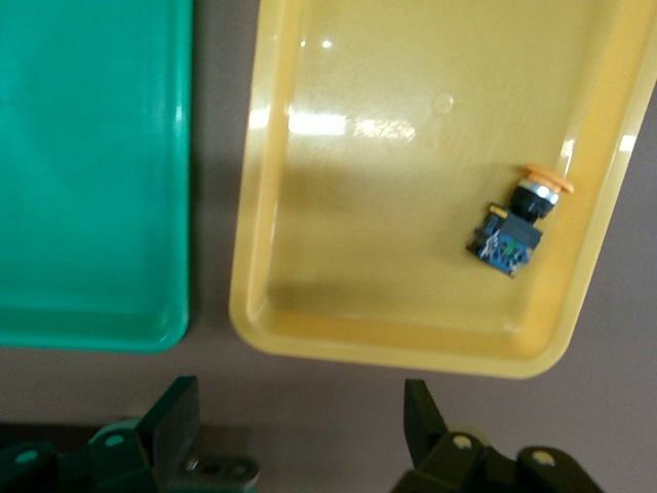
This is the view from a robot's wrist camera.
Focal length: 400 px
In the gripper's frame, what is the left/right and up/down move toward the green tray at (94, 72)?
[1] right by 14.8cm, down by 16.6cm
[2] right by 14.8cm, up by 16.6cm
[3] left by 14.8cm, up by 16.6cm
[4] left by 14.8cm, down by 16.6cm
3
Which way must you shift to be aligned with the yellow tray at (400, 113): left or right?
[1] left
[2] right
2
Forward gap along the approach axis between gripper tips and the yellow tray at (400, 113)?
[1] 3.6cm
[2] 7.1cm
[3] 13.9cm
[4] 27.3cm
3
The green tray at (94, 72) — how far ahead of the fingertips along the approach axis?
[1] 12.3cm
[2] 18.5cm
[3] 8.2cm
1
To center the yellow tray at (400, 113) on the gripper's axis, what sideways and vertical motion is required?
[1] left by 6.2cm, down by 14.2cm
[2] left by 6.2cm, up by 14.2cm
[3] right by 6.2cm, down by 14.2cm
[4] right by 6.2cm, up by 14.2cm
4
